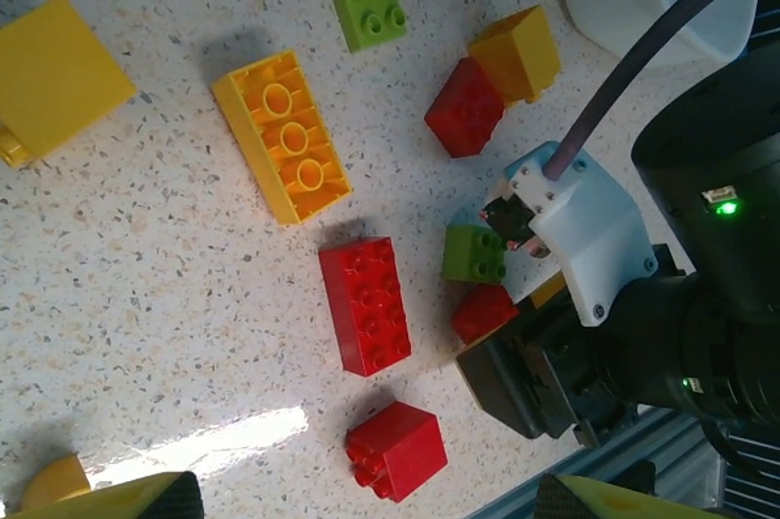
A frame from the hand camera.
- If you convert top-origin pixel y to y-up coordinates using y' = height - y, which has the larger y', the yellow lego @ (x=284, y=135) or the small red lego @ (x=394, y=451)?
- The yellow lego.
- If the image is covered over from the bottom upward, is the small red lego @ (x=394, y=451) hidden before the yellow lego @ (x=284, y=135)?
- Yes.
